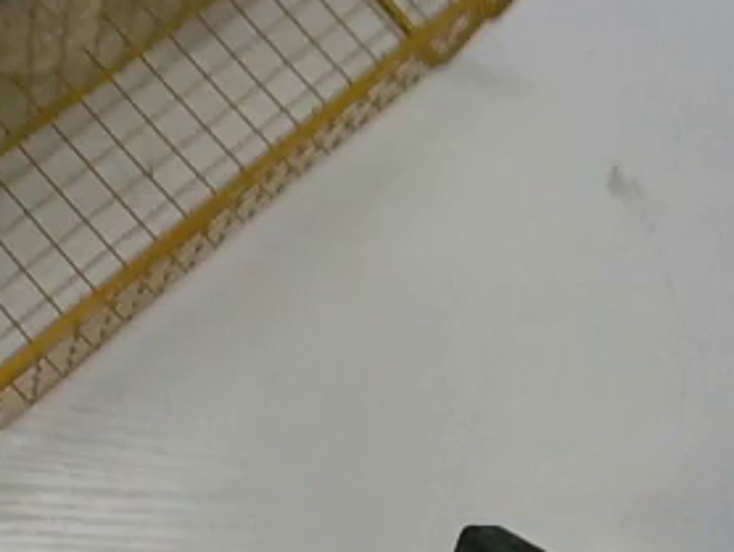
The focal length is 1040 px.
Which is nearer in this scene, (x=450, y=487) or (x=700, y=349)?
(x=450, y=487)

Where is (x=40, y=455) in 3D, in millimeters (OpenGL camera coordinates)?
(-107, -59, -327)

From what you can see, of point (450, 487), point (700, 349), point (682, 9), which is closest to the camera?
point (450, 487)

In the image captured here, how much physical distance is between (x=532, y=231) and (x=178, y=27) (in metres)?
0.155

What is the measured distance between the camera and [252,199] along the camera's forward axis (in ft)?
1.201

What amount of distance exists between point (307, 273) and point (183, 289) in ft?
0.154

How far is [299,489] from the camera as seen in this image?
0.355 meters

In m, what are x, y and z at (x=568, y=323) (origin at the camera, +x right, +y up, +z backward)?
(0.076, -0.019, -0.414)

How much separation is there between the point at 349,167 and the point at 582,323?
4.23 inches

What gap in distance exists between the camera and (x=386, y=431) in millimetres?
374

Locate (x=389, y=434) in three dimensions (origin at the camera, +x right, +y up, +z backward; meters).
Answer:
(0.008, -0.057, -0.374)

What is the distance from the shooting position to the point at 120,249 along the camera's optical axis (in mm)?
360

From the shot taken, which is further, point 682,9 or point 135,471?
point 682,9

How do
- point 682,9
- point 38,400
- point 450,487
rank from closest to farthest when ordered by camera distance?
point 38,400, point 450,487, point 682,9

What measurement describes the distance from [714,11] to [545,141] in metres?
0.108

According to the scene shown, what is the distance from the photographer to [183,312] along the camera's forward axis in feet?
1.184

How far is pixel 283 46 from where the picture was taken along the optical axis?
40.9cm

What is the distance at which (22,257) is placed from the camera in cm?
34.7

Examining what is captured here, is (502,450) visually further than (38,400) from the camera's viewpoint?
Yes

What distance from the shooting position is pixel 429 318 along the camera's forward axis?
0.394 meters

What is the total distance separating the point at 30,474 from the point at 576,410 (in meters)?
0.205

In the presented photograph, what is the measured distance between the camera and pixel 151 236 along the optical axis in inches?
14.40

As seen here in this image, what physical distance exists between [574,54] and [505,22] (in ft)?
0.103
